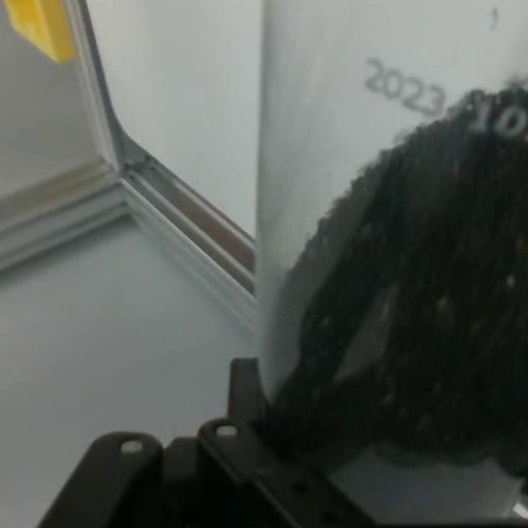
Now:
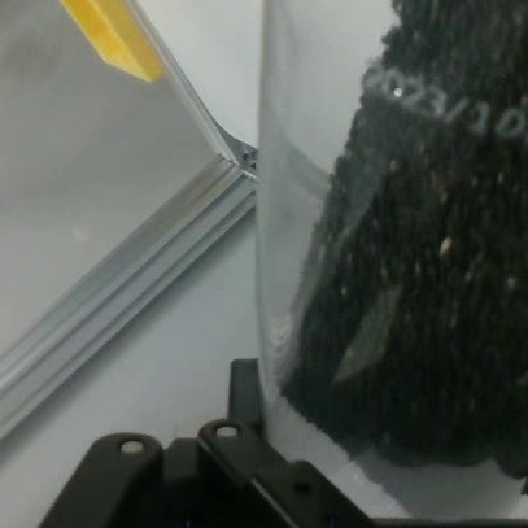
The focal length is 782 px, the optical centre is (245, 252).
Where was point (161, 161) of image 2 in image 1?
[35, 146]
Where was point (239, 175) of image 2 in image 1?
[113, 182]
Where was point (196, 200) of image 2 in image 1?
[64, 191]
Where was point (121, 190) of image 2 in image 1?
out of view
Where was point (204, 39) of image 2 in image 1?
[135, 31]
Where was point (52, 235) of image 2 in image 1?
out of view
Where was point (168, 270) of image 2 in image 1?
[13, 249]
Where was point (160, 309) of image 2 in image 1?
out of view
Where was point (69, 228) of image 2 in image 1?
out of view
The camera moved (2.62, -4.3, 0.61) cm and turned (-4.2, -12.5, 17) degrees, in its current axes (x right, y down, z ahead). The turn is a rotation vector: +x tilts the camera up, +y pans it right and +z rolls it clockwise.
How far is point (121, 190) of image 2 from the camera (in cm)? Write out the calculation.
Same point in image 1: out of view, so can't triangulate
Depth ~ 113.1 cm
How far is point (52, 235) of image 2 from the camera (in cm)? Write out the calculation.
Same point in image 1: out of view, so can't triangulate
Depth ~ 110.6 cm
